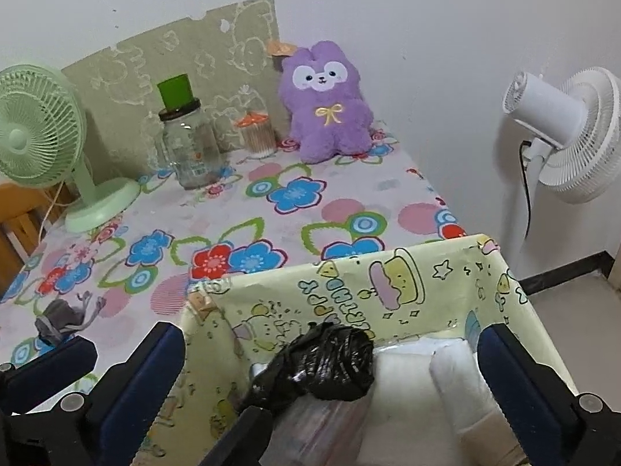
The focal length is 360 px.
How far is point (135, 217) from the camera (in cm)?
53.3
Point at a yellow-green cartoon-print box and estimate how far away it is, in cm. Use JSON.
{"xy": [453, 287], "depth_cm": 22.6}
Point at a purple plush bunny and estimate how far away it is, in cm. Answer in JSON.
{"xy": [331, 116], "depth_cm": 53.8}
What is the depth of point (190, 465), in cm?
14.1
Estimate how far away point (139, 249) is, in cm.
44.9
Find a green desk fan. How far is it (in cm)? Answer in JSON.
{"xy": [32, 116], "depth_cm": 36.9}
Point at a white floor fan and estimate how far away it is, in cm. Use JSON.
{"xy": [582, 122], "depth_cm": 52.2}
